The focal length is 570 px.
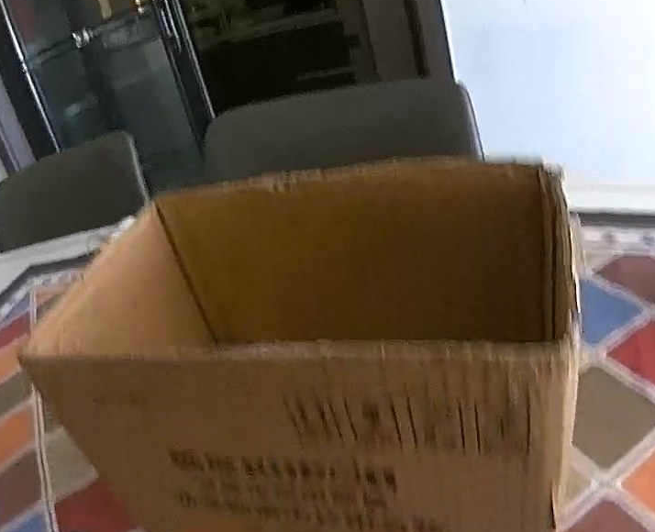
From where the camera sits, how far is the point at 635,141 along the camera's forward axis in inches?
48.60

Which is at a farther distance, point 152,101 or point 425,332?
point 152,101

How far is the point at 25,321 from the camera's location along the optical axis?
0.63 metres

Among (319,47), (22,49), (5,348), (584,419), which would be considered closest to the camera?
(584,419)

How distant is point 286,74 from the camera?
3417mm

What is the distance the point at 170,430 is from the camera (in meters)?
0.22

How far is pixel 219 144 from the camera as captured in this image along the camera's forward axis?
2.501ft

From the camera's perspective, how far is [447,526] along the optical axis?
20.4cm

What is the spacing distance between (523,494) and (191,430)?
129mm

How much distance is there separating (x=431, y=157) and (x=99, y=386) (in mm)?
543

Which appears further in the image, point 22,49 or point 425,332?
point 22,49

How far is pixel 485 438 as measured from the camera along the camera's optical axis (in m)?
0.17

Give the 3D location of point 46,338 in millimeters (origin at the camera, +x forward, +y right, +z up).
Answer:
(242, -132, -28)

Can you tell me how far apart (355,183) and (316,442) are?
14.7cm

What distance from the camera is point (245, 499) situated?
0.771 ft

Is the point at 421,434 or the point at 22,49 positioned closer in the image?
the point at 421,434

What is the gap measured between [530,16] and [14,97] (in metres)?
1.66

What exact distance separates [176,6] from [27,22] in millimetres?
611

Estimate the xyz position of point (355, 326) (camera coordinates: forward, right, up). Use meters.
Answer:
(0.347, 0.017, -0.037)

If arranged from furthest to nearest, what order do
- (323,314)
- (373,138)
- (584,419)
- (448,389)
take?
(373,138)
(323,314)
(584,419)
(448,389)

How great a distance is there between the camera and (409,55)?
57.58 inches

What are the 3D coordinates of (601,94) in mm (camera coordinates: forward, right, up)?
(1204, 629, 444)

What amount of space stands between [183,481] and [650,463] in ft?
0.81
